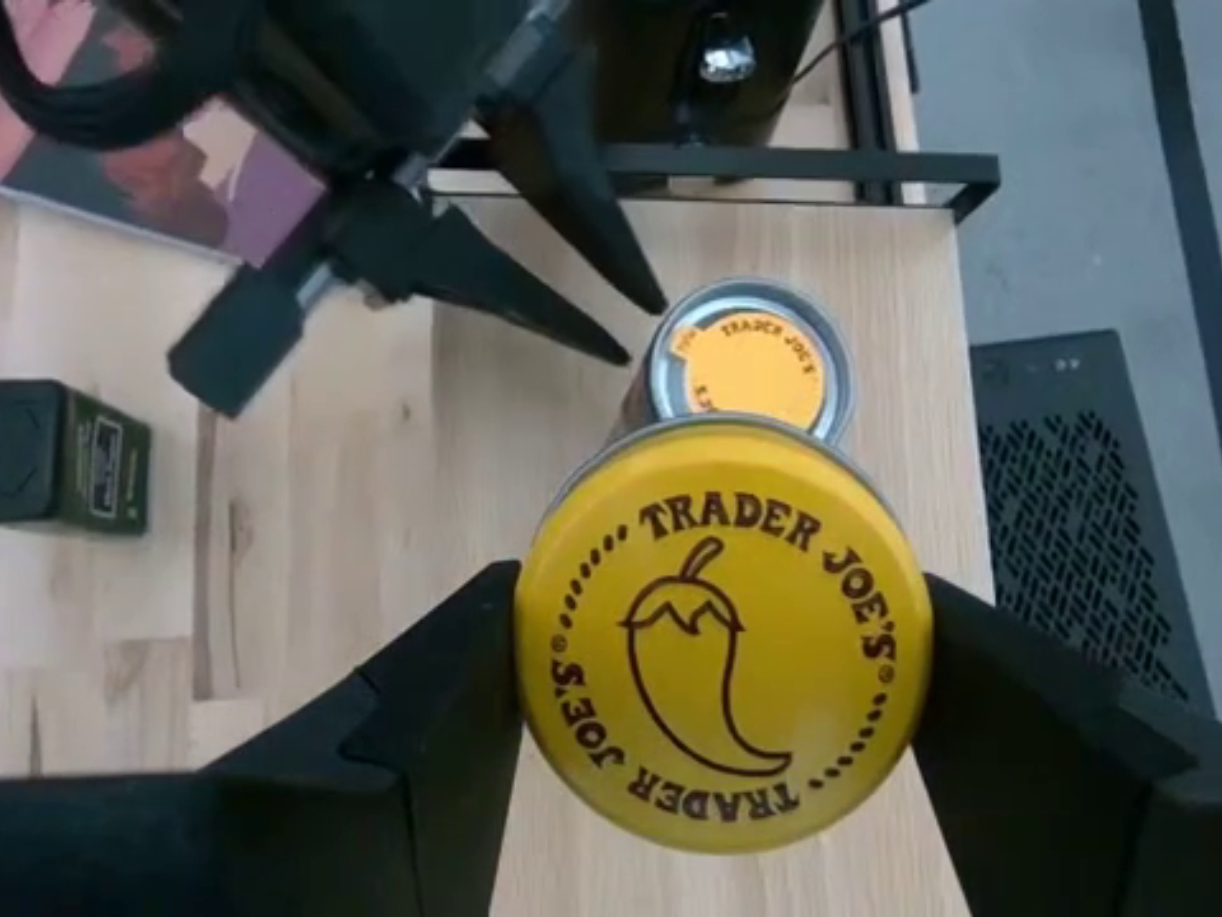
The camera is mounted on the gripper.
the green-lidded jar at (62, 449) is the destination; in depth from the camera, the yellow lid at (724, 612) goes farther
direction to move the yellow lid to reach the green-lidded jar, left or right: left
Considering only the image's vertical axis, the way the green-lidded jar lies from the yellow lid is up.
